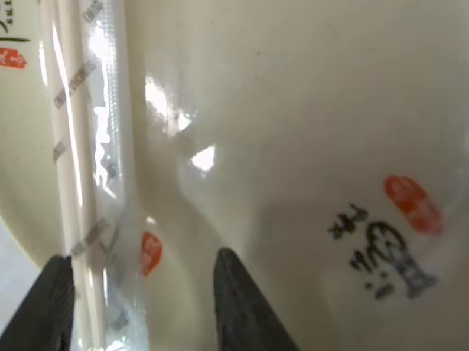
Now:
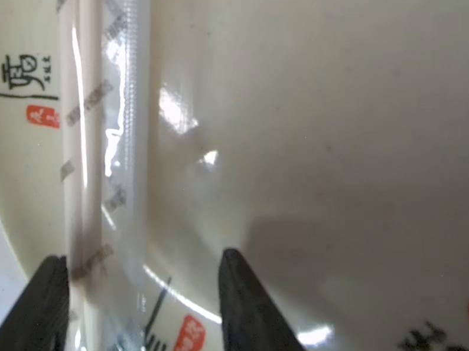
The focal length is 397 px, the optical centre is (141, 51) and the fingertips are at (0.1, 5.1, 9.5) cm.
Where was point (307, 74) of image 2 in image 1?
out of view
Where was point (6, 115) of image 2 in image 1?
out of view
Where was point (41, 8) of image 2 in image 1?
out of view
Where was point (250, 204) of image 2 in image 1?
[199, 119]
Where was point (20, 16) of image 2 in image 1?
out of view
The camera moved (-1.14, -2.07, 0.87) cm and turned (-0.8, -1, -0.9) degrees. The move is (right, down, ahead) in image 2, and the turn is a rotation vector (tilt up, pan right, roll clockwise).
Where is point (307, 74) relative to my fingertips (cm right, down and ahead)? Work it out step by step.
In image 1: out of view, so can't triangulate
Depth ≈ 8.7 cm
Right of the camera = (x - centre x) × depth / focal length = (307 - 141) × 8.7 / 397 = 3.6 cm
Down from the camera = (y - centre y) × depth / focal length = (74 - 51) × 8.7 / 397 = 0.5 cm
Offset = (right, down, depth) - fingertips = (3.6, 0.5, 8.7) - (0.1, 5.1, 9.5) = (3.5, -4.6, -0.8) cm
Between the fingers? no
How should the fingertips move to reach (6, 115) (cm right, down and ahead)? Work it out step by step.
In image 1: out of view, so can't triangulate
Depth ≈ 11.5 cm
Right of the camera ≈ -3.9 cm
Down from the camera ≈ 1.7 cm
Offset = (right, down, depth) - fingertips = (-3.9, 1.7, 11.5) - (0.1, 5.1, 9.5) = (-4.0, -3.4, 2.0) cm
Between the fingers? no
